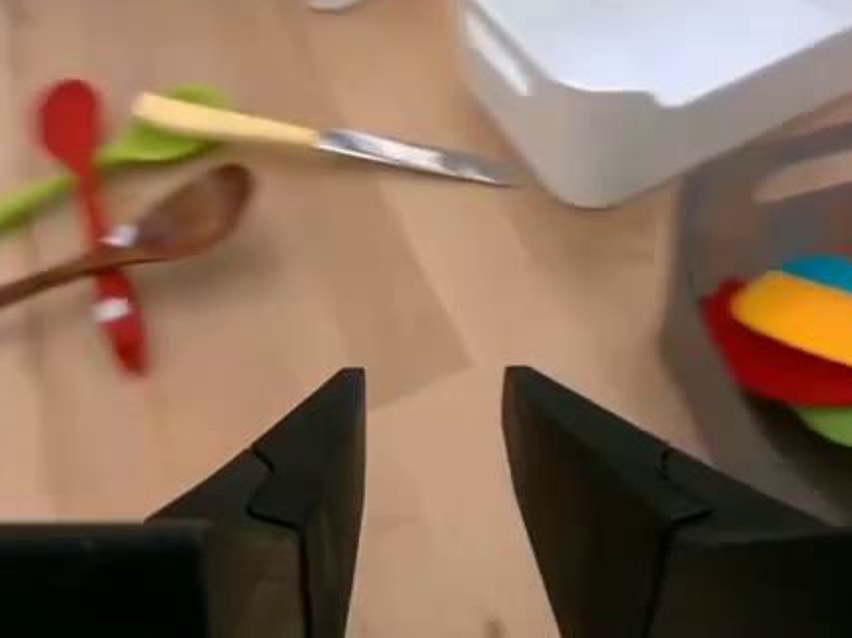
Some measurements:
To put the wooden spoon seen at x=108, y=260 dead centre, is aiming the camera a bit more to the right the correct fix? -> No
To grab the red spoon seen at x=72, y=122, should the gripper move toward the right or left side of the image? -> Left
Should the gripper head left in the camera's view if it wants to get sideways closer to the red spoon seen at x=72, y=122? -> Yes
